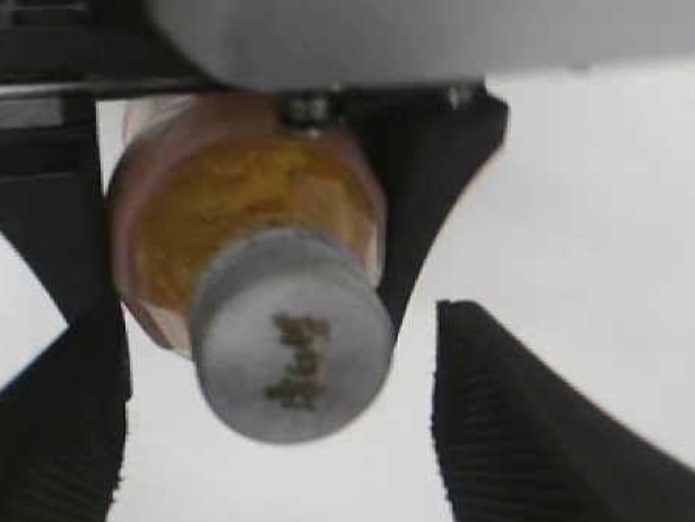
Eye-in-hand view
Relative to the camera, point (393, 104) sits at a depth of 158 mm.
The distance from the camera to point (410, 313) minus the distance to point (369, 319) comes out to 265 mm.
In this image, the depth of the marked cap at (291, 353) is roughly 114 mm.
